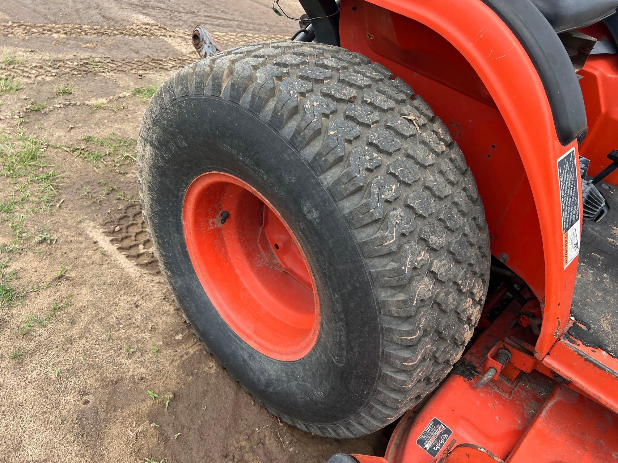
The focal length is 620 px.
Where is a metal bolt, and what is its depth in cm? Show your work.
Pixel: (492, 370)
Opposite edges: (477, 387), (508, 350)
Apparent size = √((508 − 477)² + (387 − 350)²) = 48 px
Actual size ≈ 8.9 cm
Distance from the camera = focal length × actual size / apparent size = 620 × 8.9 / 48 = 115.0 cm
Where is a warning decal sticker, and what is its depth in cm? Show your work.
Pixel: (569, 206)
Opposite edges: (568, 152), (569, 263)
Apparent size = √((569 − 568)² + (263 − 152)²) = 111 px
Actual size ≈ 16.8 cm
Distance from the camera = focal length × actual size / apparent size = 620 × 16.8 / 111 = 93.8 cm
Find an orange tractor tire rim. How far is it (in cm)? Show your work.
Pixel: (251, 266)
Opposite edges: (201, 176), (301, 357)
Apparent size = √((301 − 201)² + (357 − 176)²) = 207 px
Actual size ≈ 46.0 cm
Distance from the camera = focal length × actual size / apparent size = 620 × 46.0 / 207 = 137.8 cm
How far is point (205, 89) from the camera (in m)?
1.073
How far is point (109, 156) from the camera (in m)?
2.119
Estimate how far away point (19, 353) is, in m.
1.444
